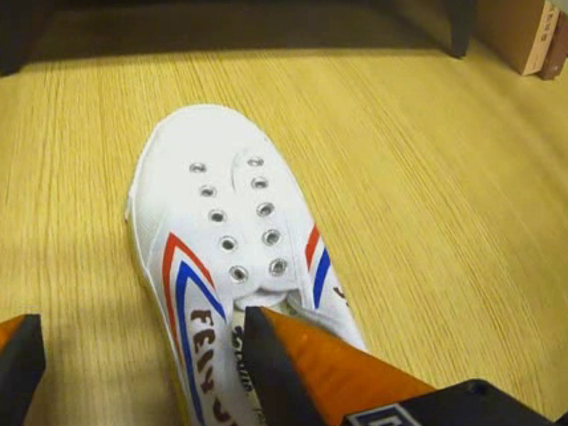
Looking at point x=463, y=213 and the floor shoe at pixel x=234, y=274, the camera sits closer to the floor shoe at pixel x=234, y=274.
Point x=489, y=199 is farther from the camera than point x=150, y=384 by 13 cm.
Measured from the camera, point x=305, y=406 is 10 cm away.
